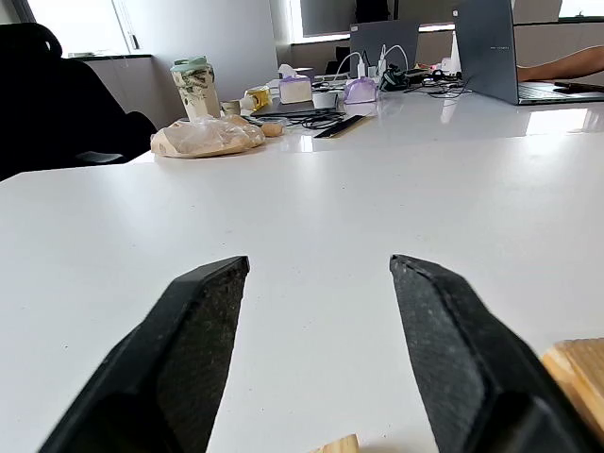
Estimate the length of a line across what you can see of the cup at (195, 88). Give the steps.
Real span ≈ 7.9 cm
Edges: (179, 92), (214, 85)
Span in pixels = √((214 - 179)² + (92 - 85)²) = 36 px
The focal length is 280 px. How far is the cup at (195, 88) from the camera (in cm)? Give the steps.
Distance = focal length · real span / span in pixels = 280 · 7.9 / 36 = 61.4 cm
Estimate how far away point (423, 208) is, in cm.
32.1
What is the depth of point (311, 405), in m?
0.150
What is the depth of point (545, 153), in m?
0.405
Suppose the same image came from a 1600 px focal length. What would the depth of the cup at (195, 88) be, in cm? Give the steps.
Distance = focal length · real span / span in pixels = 1600 · 7.9 / 36 = 351.1 cm
